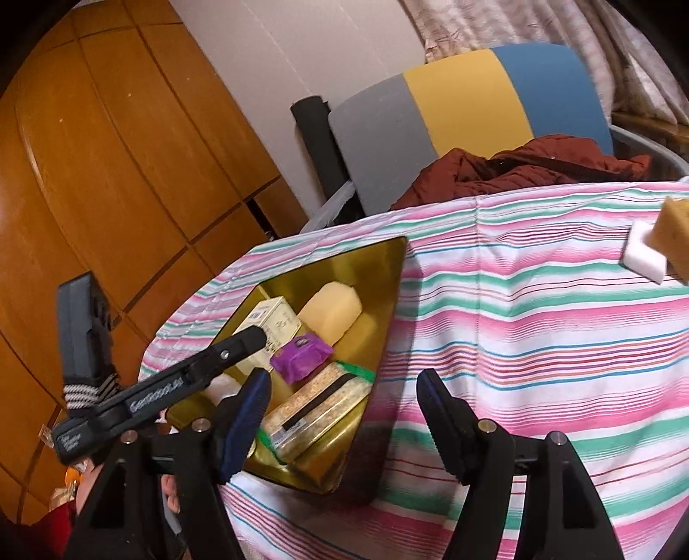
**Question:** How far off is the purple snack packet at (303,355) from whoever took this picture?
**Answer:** 267 mm.

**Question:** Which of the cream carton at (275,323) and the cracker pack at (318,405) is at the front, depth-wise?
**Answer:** The cracker pack.

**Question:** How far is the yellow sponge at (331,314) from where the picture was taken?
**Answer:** 294 mm.

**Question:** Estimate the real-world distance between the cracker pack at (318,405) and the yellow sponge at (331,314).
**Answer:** 114 mm.

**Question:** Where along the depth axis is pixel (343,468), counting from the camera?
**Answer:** 125 mm.

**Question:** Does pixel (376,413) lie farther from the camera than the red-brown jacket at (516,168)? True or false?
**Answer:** False.

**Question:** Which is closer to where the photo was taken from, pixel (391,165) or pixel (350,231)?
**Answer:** Pixel (350,231).

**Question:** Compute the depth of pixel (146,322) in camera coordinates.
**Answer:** 739 mm.

